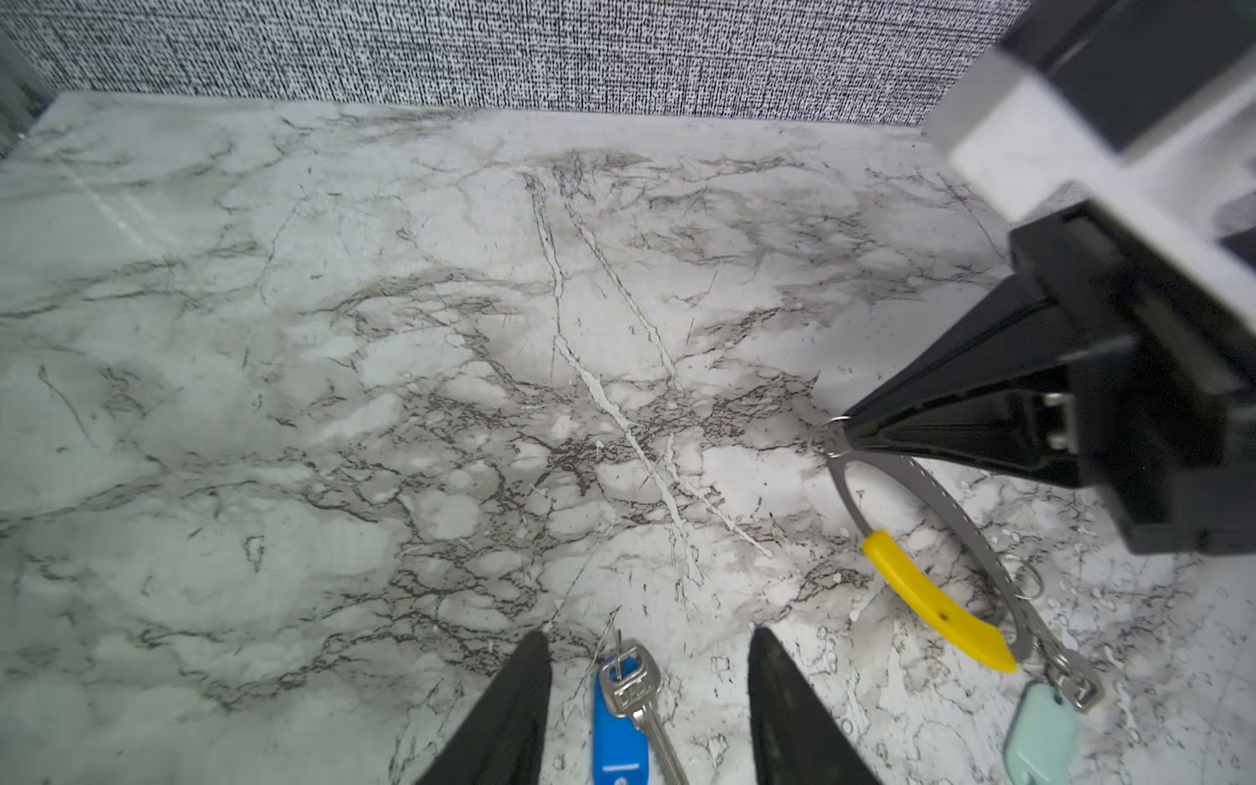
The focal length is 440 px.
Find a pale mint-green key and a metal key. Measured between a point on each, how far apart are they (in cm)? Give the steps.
Pale mint-green key: pixel (1040, 745), depth ≈ 19.8 cm
Metal key: pixel (630, 693), depth ≈ 18.7 cm
Offset in the image plane ≈ 18.7 cm
Depth offset = 19.8 − 18.7 = 1.1 cm
Straight-line distance = √(offset in the image plane² + depth offset²) = √(18.7² + 1.1²) = 18.7 cm
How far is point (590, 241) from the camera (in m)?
0.317
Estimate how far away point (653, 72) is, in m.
0.416
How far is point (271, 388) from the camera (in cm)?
23.4
